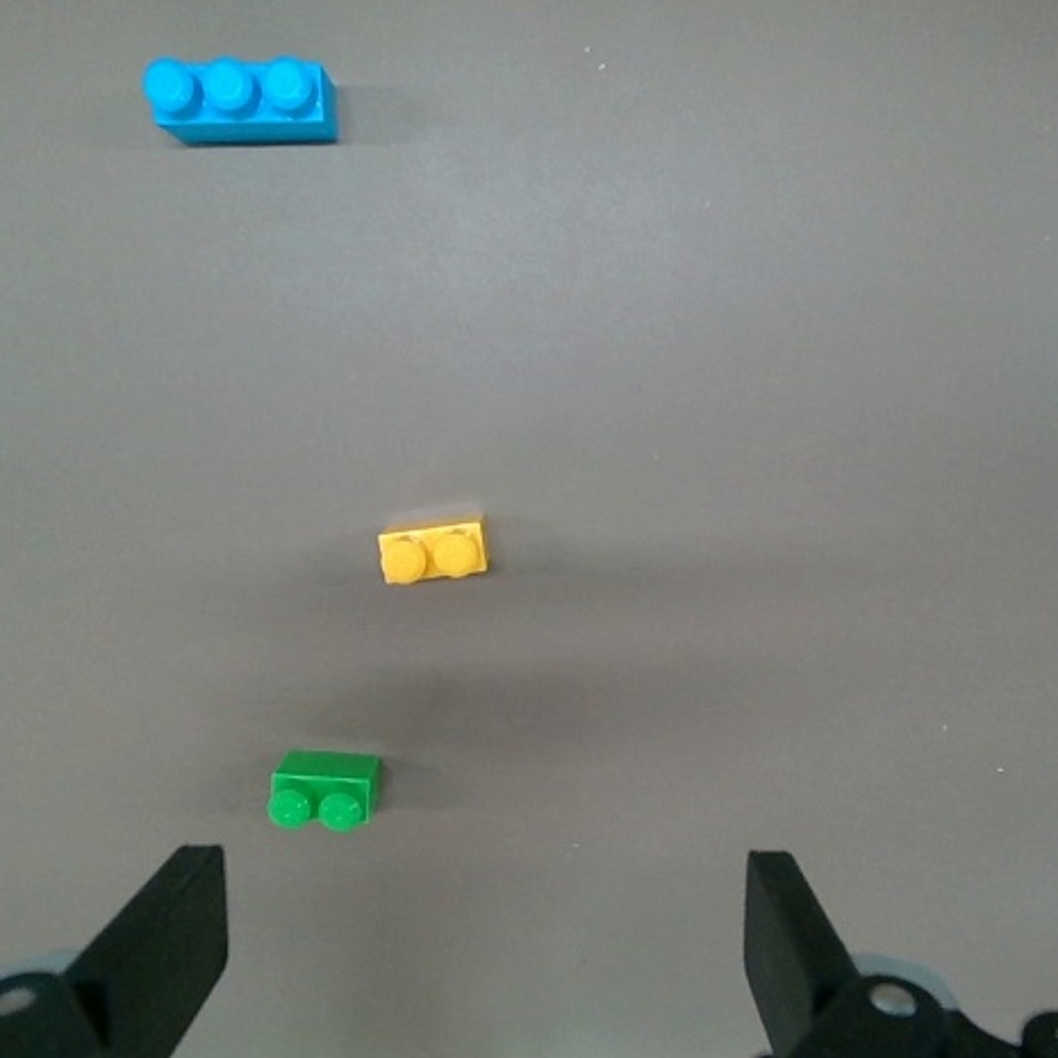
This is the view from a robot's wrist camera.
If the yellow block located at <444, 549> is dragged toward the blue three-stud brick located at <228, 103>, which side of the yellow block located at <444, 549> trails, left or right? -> Right.
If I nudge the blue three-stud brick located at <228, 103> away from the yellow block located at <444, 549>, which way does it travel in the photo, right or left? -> Left.
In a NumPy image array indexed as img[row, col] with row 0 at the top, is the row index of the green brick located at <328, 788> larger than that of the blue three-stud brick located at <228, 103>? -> Yes.
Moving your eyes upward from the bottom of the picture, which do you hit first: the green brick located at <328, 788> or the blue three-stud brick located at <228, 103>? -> The green brick.
